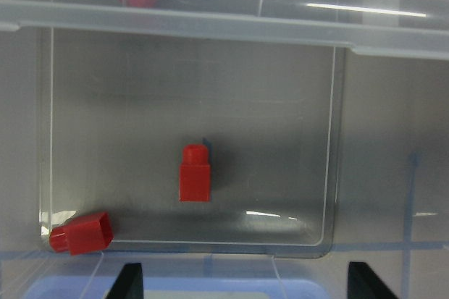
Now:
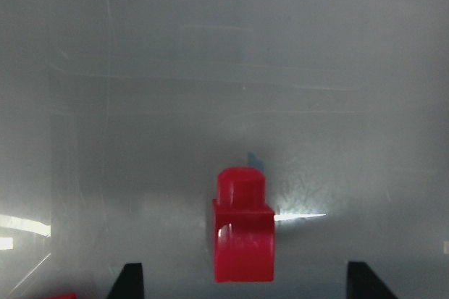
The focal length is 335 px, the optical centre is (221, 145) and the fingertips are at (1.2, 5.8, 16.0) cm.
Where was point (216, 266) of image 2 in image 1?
[180, 193]
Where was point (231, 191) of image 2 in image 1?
[189, 155]
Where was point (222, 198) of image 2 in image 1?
[184, 159]
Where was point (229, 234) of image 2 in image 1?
[186, 176]
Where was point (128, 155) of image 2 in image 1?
[136, 138]
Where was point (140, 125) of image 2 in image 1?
[143, 122]
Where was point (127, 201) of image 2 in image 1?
[135, 162]
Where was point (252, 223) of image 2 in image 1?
[198, 171]
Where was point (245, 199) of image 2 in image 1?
[196, 159]
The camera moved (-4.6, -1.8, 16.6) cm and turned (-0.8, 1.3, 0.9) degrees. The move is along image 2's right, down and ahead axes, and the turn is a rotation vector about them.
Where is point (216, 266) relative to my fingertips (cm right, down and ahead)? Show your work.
In image 1: (180, 193)
Lens distortion: small
With the camera's turn undone = (180, 193) rotated by (0.8, -1.3, -0.9) degrees = (173, 189)
Shift in y = 189 - 266 = -77 px
Pixels from centre = 189 - 145 = 44 px
Depth = (focal length * move down - pixels from centre * move ahead) / shift = (335 * (-1.8) - 44 * 16.6) / (-77) = (-603 - 730.4) / (-77) = -1333.4 / (-77) = 17.3 cm
Right of the camera = (x - centre x) * depth / focal length = (216 - 221) * 17.3 / 335 = -0.3 cm
Down from the camera = (y - centre y) * depth / focal length = (266 - 145) * 17.3 / 335 = 6.2 cm
From the fingertips = (right, down, depth) - fingertips = (-0.3, 6.2, 17.3) - (1.2, 5.8, 16.0) = (-1.5, 0.4, 1.3) cm
Is that point where the fingertips would close? maybe
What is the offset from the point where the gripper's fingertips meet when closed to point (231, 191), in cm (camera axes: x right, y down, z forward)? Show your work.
In image 1: (189, 155)
Lens distortion: small
With the camera's turn undone = (189, 155) rotated by (0.8, -1.3, -0.9) degrees = (181, 151)
Shift in x = 181 - 231 = -50 px
Pixels from centre = 181 - 221 = -40 px
Depth = (focal length * move right - pixels from centre * move ahead) / shift = (335 * (-4.6) - (-40) * 16.6) / (-50) = (-1541 - (-664)) / (-50) = -877 / (-50) = 17.5 cm
Right of the camera = (x - centre x) * depth / focal length = (231 - 221) * 17.5 / 335 = 0.5 cm
Down from the camera = (y - centre y) * depth / focal length = (191 - 145) * 17.5 / 335 = 2.4 cm
From the fingertips = (right, down, depth) - fingertips = (0.5, 2.4, 17.5) - (1.2, 5.8, 16.0) = (-0.7, -3.4, 1.5) cm
Is that point where the fingertips would close? no
